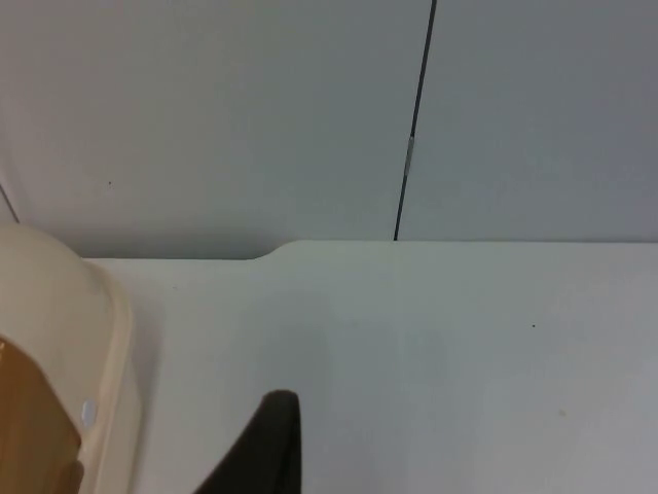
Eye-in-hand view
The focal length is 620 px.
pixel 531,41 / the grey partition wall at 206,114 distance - 28 cm
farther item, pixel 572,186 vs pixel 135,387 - pixel 572,186
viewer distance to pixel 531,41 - 50 cm
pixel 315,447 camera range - 53 cm
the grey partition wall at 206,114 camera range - 56 cm
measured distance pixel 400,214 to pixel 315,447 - 26 cm
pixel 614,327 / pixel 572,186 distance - 14 cm
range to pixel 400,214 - 65 cm
